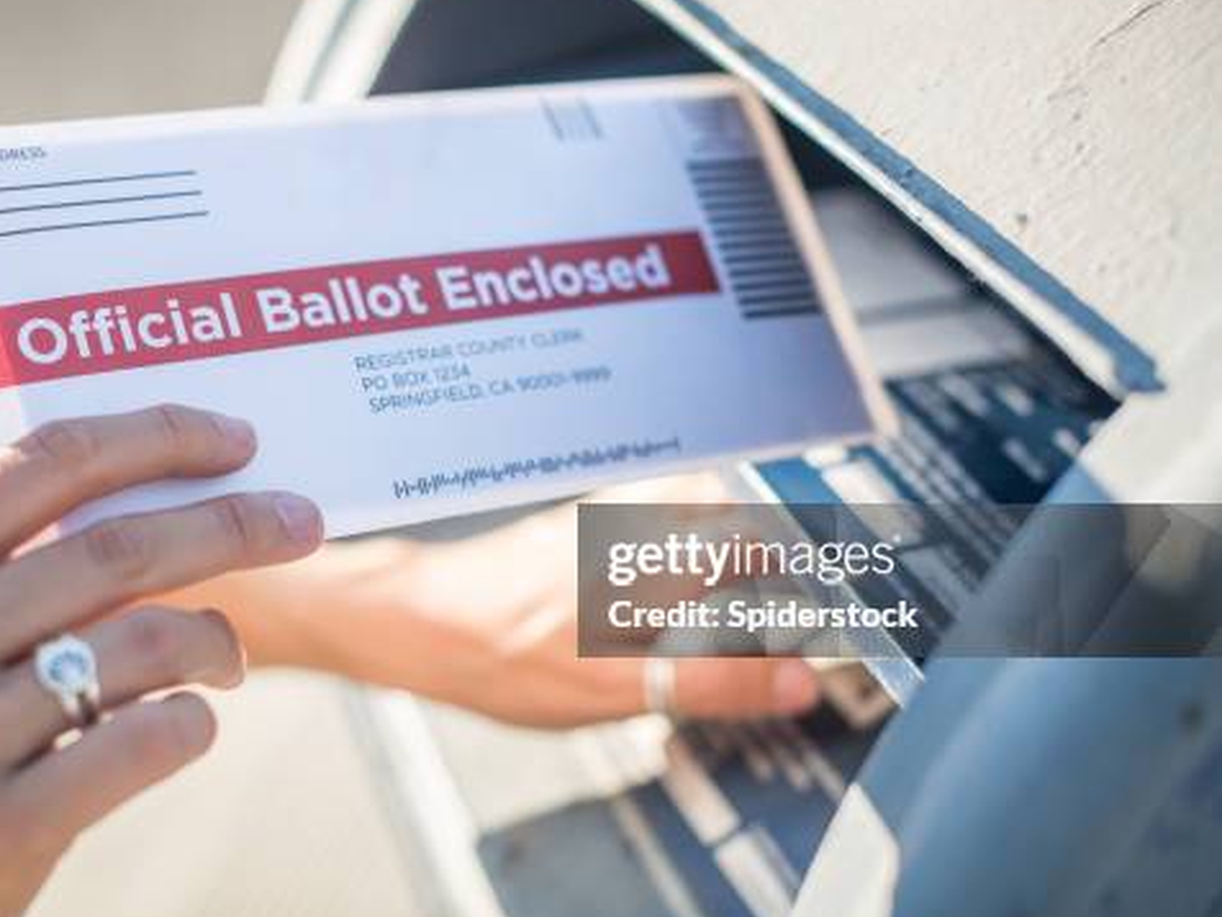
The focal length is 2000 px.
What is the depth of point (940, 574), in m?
0.482
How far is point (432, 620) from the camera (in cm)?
63.8
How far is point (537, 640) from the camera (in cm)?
62.4
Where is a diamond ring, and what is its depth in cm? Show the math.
Pixel: (70, 676)
Opposite edges: (52, 640), (91, 725)
Apparent span = √((91 − 52)² + (725 − 640)²) = 94 px
Physical span ≈ 2.0 cm
Depth = focal length × physical span / apparent span = 2000 × 2.0 / 94 = 42.6 cm
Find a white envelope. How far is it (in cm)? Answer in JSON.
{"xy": [388, 294], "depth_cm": 47.6}
